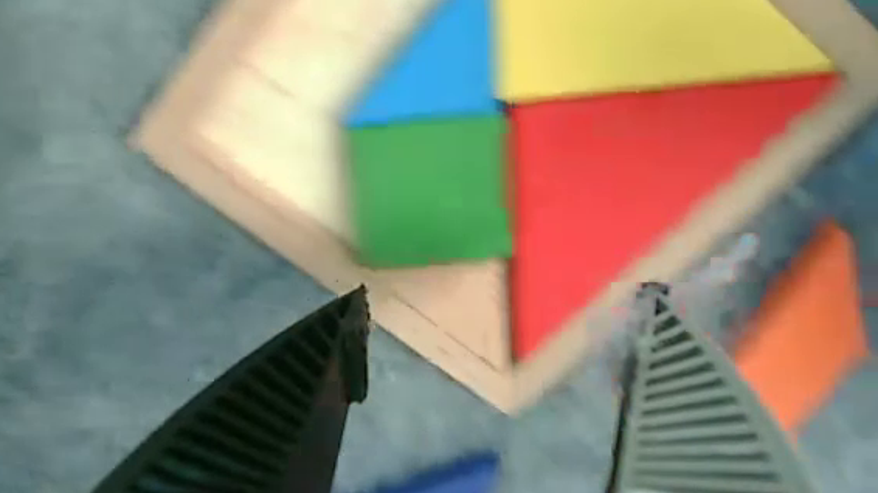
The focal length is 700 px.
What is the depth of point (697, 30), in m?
0.143
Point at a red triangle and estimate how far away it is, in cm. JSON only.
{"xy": [610, 169], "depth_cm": 15.6}
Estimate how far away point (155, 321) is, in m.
0.192
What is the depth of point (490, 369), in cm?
18.2
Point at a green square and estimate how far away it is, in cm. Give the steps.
Location: (427, 180)
Opposite edges: (353, 197), (504, 186)
Span in the image = sqrt((504 - 353)**2 + (197 - 186)**2) = 151 px
Real span ~ 3.5 cm
Depth = focal length * real span / span in the image = 700 * 3.5 / 151 = 16.2 cm
